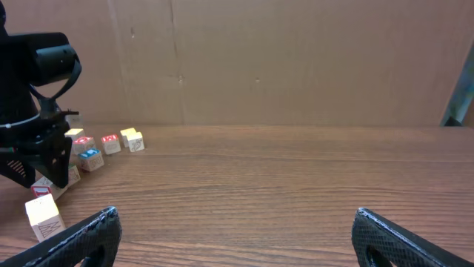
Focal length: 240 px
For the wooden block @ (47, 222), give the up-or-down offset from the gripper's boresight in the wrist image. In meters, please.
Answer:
0.160 m down.
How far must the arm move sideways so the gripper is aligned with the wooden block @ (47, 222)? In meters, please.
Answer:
Best guess: 0.241 m left.
